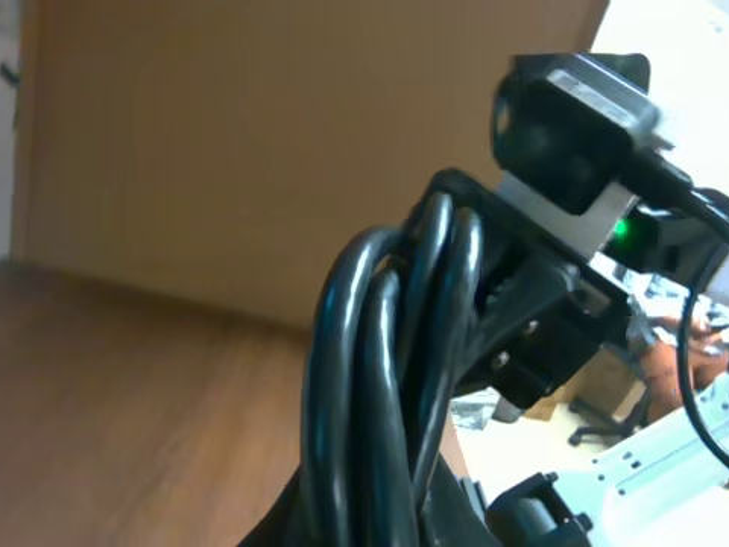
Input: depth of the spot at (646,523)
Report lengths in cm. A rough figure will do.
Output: 40 centimeters.
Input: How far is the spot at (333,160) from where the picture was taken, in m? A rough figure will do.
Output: 0.85 meters.
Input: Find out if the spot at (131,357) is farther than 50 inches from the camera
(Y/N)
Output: N.
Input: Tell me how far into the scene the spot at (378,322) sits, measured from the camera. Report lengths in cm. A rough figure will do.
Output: 7 centimeters.
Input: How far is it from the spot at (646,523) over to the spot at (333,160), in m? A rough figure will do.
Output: 0.67 meters.
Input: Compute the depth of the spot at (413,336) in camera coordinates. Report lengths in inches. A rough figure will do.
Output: 3 inches.
